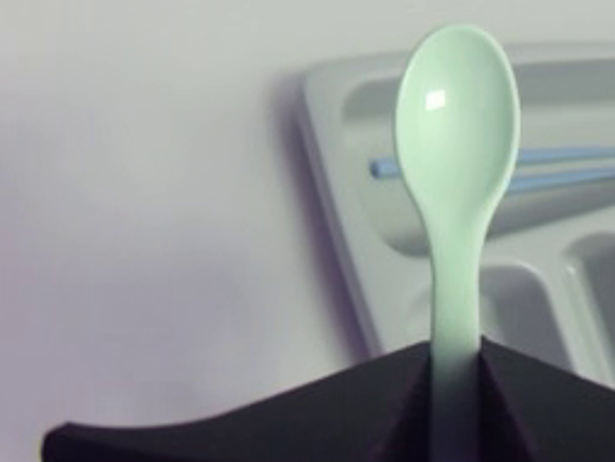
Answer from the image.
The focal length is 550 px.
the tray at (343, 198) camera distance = 7.6 in.
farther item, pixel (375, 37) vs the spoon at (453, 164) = Pixel (375, 37).
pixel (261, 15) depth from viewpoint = 9.8 in.
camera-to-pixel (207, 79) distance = 9.1 in.
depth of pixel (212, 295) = 8.0 in.
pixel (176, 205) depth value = 8.3 in.
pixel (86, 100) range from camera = 8.4 in.
